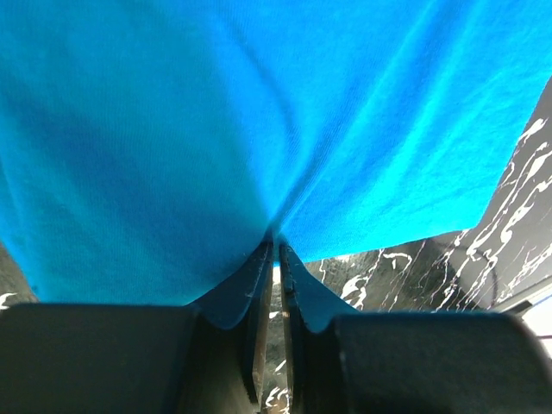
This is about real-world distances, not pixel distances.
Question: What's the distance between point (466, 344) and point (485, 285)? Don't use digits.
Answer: three hundred ninety-eight millimetres

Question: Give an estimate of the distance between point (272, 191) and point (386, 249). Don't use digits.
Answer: one hundred twenty-seven millimetres

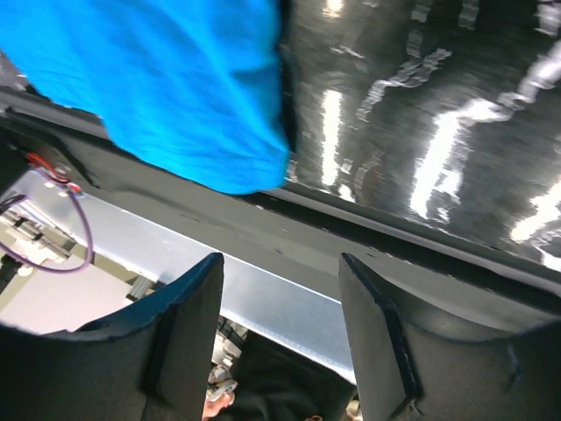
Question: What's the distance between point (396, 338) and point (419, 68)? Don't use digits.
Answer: eighty-nine millimetres

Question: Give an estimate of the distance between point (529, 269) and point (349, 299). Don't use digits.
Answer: one hundred twenty-two millimetres

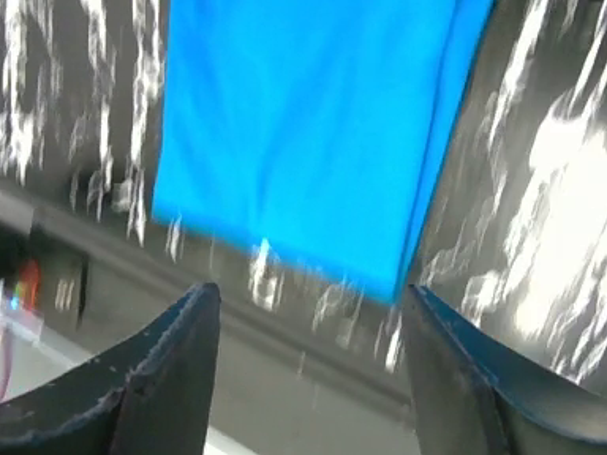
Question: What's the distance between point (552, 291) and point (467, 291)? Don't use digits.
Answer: fifty-two millimetres

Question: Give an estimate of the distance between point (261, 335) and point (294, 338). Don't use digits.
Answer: thirty millimetres

